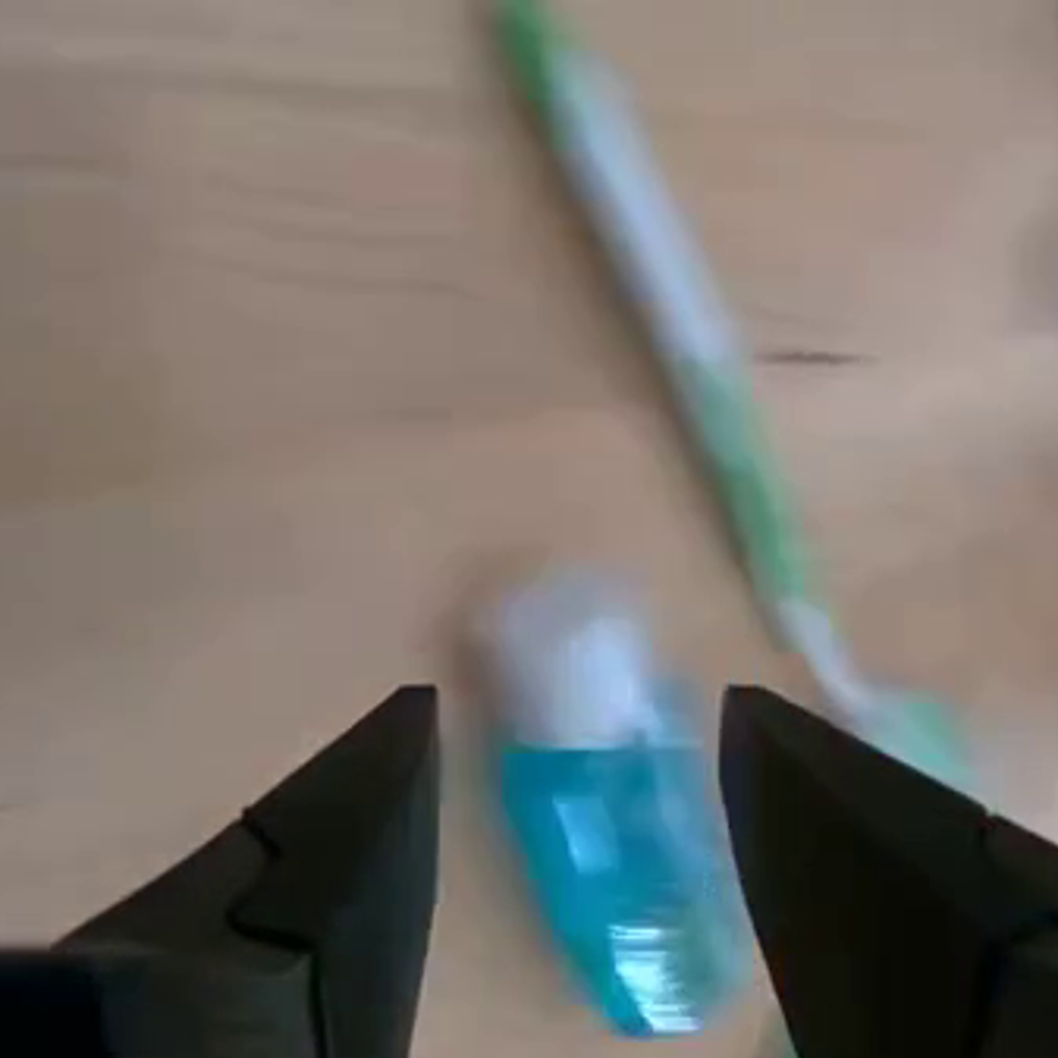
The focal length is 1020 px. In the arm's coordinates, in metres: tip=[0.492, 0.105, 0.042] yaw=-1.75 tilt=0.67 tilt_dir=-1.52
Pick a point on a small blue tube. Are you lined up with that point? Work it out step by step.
Small blue tube: at (616, 864)
Going straight down, the gripper lands at: (345, 618)
Gap right in the picture ≈ 0.042 m
Gap up in the picture ≈ -0.047 m
Picture right, in the arm's axes = (cos(yaw), sin(yaw)) = (cos(-1.75), sin(-1.75)) = (-0.178, -0.984)
Picture up, in the arm's axes = (-sin(yaw), cos(yaw)) = (0.984, -0.178)
Move = gap right · picture right + gap up · picture up = 0.042 · (-0.178, -0.984) + (-0.047) · (0.984, -0.178) = (-0.054, -0.033) m
New position = tip + move = (0.492, 0.105) + (-0.054, -0.033) = (0.438, 0.072) m
Distance to move = √((-0.054)² + (-0.033)²) = 0.063 m
Lined up (within 0.02 m)? 0.063 ≥ 0.02, so no
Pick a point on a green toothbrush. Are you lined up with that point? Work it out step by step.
Green toothbrush: at (676, 346)
Going straight down, the gripper lands at: (345, 618)
Gap right in the picture ≈ 0.066 m
Gap up in the picture ≈ 0.038 m
Picture right, in the arm's axes = (cos(yaw), sin(yaw)) = (cos(-1.75), sin(-1.75)) = (-0.178, -0.984)
Picture up, in the arm's axes = (-sin(yaw), cos(yaw)) = (0.984, -0.178)
Move = gap right · picture right + gap up · picture up = 0.066 · (-0.178, -0.984) + 0.038 · (0.984, -0.178) = (0.026, -0.072) m
New position = tip + move = (0.492, 0.105) + (0.026, -0.072) = (0.518, 0.033) m
Distance to move = √(0.026² + (-0.072)²) = 0.077 m
Lined up (within 0.02 m)? 0.077 ≥ 0.02, so no
